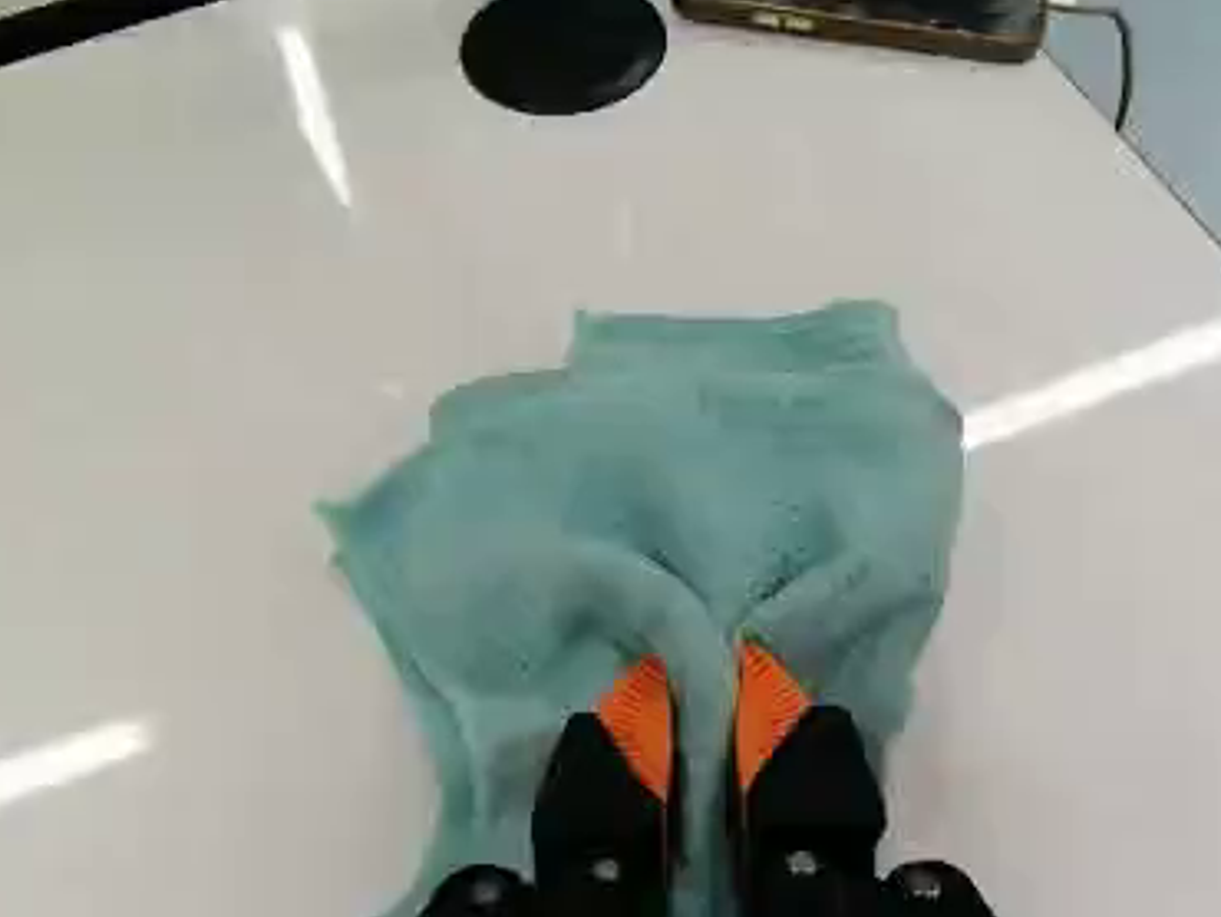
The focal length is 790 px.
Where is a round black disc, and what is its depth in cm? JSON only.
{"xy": [559, 44], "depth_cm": 34.1}
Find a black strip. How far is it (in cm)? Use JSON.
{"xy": [97, 11], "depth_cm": 35.8}
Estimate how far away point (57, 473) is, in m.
0.261
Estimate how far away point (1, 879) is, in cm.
21.1
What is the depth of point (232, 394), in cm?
27.4
